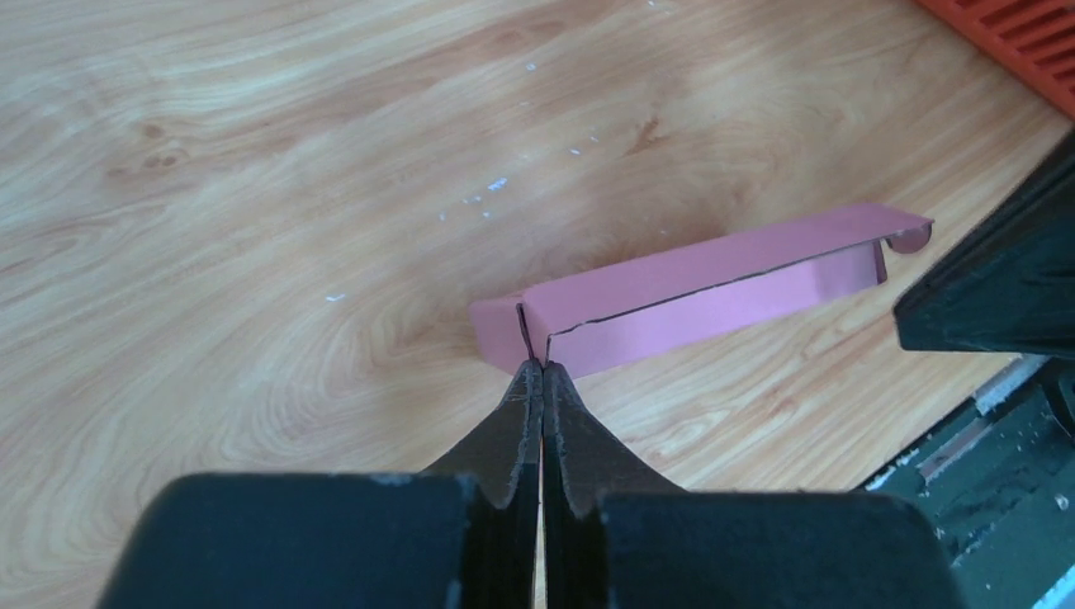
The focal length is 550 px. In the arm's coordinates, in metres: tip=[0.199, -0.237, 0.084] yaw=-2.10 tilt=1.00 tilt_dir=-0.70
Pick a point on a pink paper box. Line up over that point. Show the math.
Pink paper box: at (614, 314)
Spot straight below the gripper: (495, 367)
Gap right in the image ≈ 0.014 m
Gap up in the image ≈ 0.015 m
Image right, in the arm's axes = (cos(yaw), sin(yaw)) = (cos(-2.10), sin(-2.10)) = (-0.505, -0.863)
Image up, in the arm's axes = (-sin(yaw), cos(yaw)) = (0.863, -0.505)
Move = gap right × image right + gap up × image up = 0.014 × (-0.505, -0.863) + 0.015 × (0.863, -0.505) = (0.006, -0.020) m
Goal = tip + move = (0.199, -0.237) + (0.006, -0.020) = (0.205, -0.257) m
Length of the move = √(0.006² + (-0.020)²) = 0.021 m
Lined up to begin with (within 0.02 m)? 0.021 ≥ 0.02, so no
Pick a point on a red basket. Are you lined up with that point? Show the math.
Red basket: at (1021, 31)
Spot straight below the gripper: (495, 367)
Gap right in the image ≈ 0.269 m
Gap up in the image ≈ 0.176 m
Image right, in the arm's axes = (cos(yaw), sin(yaw)) = (cos(-2.10), sin(-2.10)) = (-0.505, -0.863)
Image up, in the arm's axes = (-sin(yaw), cos(yaw)) = (0.863, -0.505)
Move = gap right × image right + gap up × image up = 0.269 × (-0.505, -0.863) + 0.176 × (0.863, -0.505) = (0.016, -0.321) m
Goal = tip + move = (0.199, -0.237) + (0.016, -0.321) = (0.215, -0.558) m
Length of the move = √(0.016² + (-0.321)²) = 0.321 m
Lined up (within 0.02 m)? 0.321 ≥ 0.02, so no
